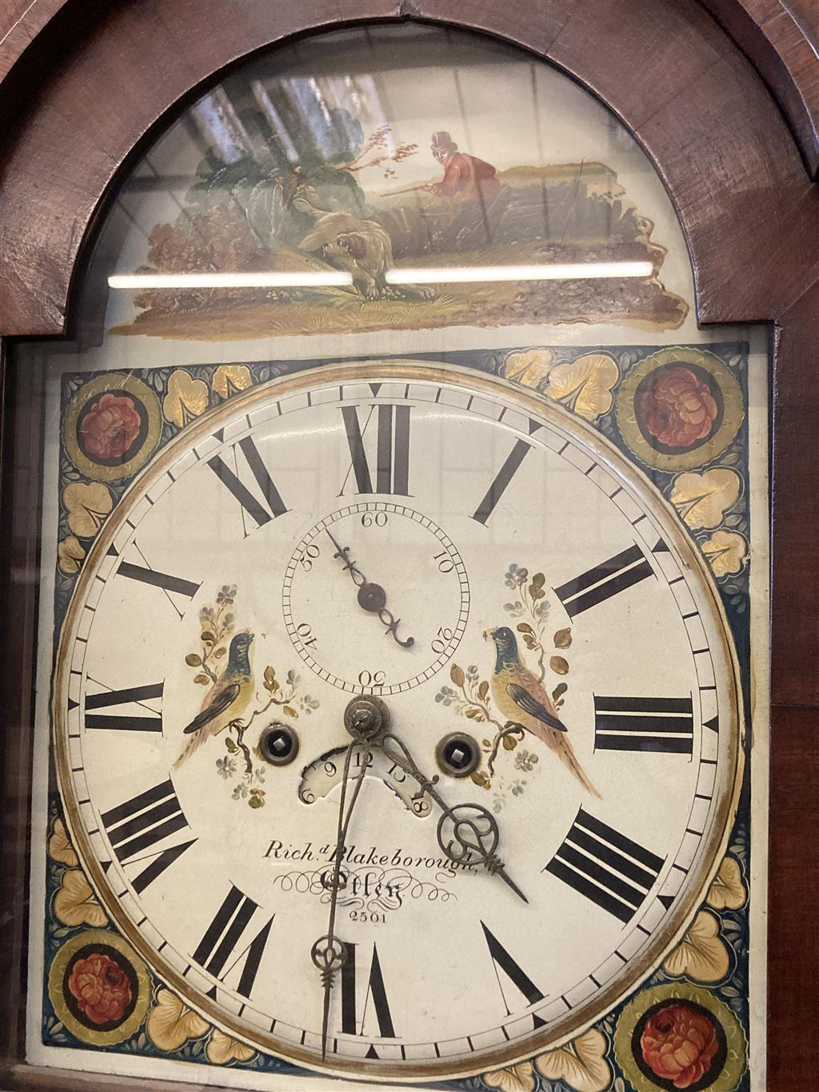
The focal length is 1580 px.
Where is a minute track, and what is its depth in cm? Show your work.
Location: (430, 726)
Edges: (387, 1076), (480, 382)
Size in pixels = √((480 - 387)² + (1076 - 382)²) = 700 px
Real size ≈ 33.0 cm
Distance = focal length · real size / size in pixels = 1580 · 33.0 / 700 = 74.5 cm
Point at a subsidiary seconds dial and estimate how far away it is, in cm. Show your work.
Location: (376, 598)
Edges: (369, 690), (382, 502)
Size in pixels = √((382 - 369)² + (690 - 502)²) = 188 px
Real size ≈ 9.0 cm
Distance = focal length · real size / size in pixels = 1580 · 9.0 / 188 = 75.6 cm
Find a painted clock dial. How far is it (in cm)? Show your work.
Location: (436, 646)
Edges: (289, 378), (507, 1061)
Size in pixels = √((507 - 289)² + (1061 - 378)²) = 717 px
Real size ≈ 34.2 cm
Distance = focal length · real size / size in pixels = 1580 · 34.2 / 717 = 75.4 cm
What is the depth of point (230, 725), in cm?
77.5
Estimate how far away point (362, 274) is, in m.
0.766
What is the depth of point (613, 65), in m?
0.726
